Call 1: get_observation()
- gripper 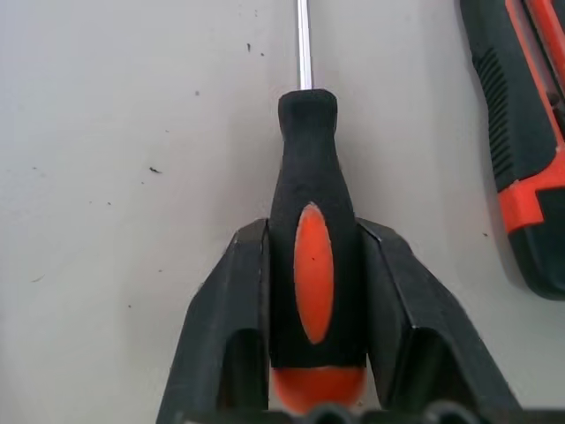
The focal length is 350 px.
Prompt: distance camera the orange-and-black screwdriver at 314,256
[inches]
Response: 3.0 in

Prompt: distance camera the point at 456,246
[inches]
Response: 3.9 in

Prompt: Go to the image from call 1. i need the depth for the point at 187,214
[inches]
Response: 4.1 in

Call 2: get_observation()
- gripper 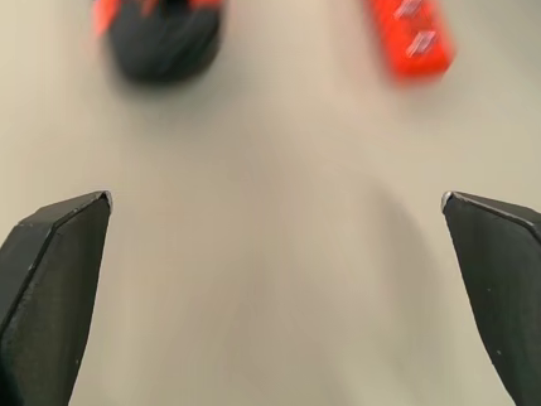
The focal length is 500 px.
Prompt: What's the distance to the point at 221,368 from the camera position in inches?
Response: 4.6 in

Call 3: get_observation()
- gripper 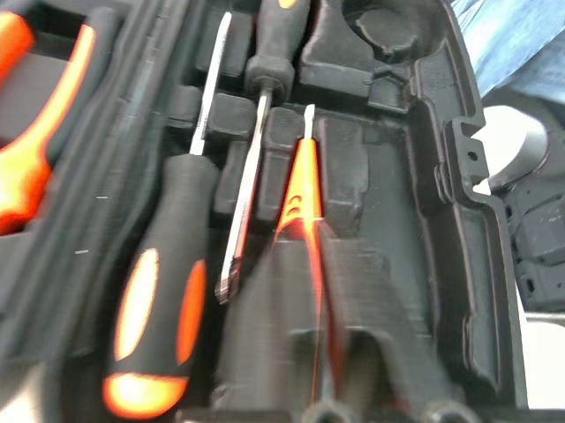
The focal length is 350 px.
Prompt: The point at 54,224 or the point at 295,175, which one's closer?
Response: The point at 54,224

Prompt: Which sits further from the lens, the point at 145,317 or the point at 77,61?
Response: The point at 77,61

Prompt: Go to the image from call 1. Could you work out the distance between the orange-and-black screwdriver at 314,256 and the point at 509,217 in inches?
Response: 2.3 in

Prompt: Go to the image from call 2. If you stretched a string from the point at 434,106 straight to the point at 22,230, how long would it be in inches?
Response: 4.7 in

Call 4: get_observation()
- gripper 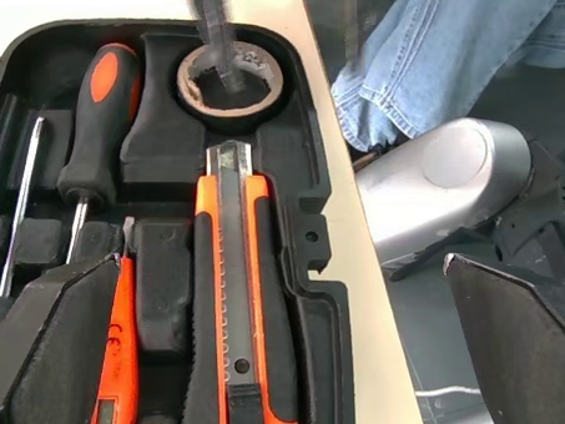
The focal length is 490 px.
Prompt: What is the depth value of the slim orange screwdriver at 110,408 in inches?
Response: 5.8 in

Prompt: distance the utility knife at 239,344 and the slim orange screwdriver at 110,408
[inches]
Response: 1.8 in

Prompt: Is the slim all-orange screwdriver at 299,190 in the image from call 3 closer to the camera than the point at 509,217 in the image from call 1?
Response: No

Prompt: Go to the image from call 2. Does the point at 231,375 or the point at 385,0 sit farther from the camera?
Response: The point at 385,0

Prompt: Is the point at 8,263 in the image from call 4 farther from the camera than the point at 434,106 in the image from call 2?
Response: Yes

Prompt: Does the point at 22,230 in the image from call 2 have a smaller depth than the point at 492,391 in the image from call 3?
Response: Yes

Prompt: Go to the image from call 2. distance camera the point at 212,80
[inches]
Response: 5.7 in

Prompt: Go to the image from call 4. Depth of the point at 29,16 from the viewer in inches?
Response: 10.6 in

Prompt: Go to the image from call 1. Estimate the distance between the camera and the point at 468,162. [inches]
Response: 4.2 in

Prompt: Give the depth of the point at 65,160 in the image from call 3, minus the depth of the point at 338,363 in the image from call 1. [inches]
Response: 1.5 in

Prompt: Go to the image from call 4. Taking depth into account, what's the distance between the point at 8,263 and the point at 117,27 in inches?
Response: 5.2 in

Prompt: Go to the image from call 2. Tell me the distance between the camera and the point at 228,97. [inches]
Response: 5.7 in

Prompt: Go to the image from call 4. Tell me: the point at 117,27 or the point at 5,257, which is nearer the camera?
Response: The point at 5,257

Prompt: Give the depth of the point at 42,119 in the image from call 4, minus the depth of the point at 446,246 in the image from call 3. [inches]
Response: 2.8 in

